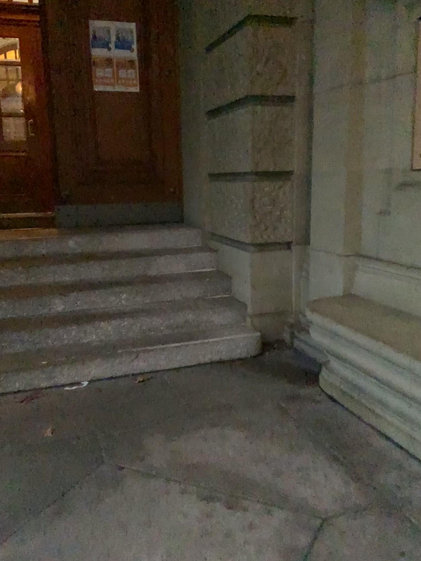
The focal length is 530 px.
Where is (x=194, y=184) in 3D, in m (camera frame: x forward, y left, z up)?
(4.96, 0.15, 0.90)

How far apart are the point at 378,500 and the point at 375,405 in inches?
25.8

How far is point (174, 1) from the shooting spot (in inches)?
190

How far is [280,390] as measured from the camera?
123 inches

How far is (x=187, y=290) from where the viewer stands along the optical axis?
4125 mm

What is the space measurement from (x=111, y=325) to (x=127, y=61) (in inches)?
104

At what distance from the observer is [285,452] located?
7.87 ft

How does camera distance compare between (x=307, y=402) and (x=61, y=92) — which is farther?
(x=61, y=92)

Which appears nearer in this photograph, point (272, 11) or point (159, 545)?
point (159, 545)

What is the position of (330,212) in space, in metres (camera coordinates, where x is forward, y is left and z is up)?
(3.39, -0.77, 0.44)

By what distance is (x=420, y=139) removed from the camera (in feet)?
9.01

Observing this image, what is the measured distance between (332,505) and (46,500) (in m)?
1.10

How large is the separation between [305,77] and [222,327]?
187cm

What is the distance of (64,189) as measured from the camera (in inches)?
193

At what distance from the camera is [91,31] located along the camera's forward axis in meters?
4.77

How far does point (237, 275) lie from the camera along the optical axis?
4.12 metres

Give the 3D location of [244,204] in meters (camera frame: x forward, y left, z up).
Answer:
(3.87, -0.25, 0.55)

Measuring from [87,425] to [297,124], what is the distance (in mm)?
2451

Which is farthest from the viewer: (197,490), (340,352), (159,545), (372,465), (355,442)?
(340,352)

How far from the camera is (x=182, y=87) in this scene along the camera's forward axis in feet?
16.1

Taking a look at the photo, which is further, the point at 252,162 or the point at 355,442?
the point at 252,162

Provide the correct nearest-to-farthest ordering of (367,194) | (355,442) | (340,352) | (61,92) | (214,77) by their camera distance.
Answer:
(355,442) < (340,352) < (367,194) < (214,77) < (61,92)

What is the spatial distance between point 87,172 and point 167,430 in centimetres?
304
